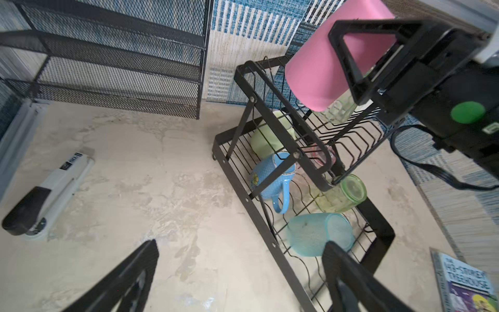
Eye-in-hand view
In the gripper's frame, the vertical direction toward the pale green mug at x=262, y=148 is down.
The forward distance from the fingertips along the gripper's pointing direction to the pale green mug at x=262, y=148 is 347mm.
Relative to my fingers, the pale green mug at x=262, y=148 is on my right.
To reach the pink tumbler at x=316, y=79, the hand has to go right.
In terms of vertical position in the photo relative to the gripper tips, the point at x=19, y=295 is further down.
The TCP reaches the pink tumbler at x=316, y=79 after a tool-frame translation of 81mm to the right, 68mm up and 140mm forward.
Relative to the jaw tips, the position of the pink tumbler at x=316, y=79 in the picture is higher.
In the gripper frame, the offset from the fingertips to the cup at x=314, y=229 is 137mm to the right, 179mm down and 166mm forward.
